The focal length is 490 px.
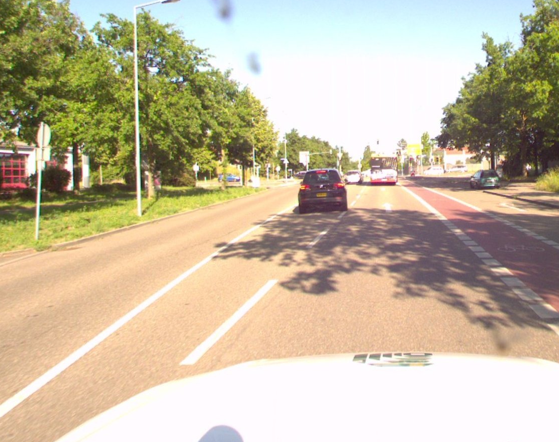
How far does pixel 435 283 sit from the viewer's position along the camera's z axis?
6.50 m

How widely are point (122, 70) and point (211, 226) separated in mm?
11346

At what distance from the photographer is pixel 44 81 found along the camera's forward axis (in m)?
15.8

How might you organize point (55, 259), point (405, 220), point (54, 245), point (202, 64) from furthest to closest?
1. point (202, 64)
2. point (405, 220)
3. point (54, 245)
4. point (55, 259)

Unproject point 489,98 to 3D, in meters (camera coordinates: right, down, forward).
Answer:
(16.46, -9.38, 35.11)

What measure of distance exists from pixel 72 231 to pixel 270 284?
10581 millimetres

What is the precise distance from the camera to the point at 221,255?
402 inches

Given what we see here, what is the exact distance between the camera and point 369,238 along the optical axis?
11175mm

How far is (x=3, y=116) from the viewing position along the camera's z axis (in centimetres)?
2332

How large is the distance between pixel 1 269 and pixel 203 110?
18741 mm

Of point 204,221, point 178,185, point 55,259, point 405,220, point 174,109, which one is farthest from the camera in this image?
point 178,185

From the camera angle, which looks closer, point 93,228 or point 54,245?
point 54,245

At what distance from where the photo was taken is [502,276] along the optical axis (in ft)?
21.5

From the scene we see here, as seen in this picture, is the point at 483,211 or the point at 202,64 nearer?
the point at 483,211

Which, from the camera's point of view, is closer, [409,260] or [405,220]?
[409,260]

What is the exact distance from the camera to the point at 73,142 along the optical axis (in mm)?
24053

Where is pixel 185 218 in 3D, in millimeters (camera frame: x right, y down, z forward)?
(-3457, -150, 20547)

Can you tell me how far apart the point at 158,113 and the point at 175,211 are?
16.2ft

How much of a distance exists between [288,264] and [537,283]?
403 cm

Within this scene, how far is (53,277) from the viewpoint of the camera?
9.25m

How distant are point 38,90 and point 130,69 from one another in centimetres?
868

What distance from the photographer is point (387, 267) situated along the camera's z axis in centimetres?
771

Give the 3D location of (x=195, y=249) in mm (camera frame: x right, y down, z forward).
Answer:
(-1671, 567, 11330)
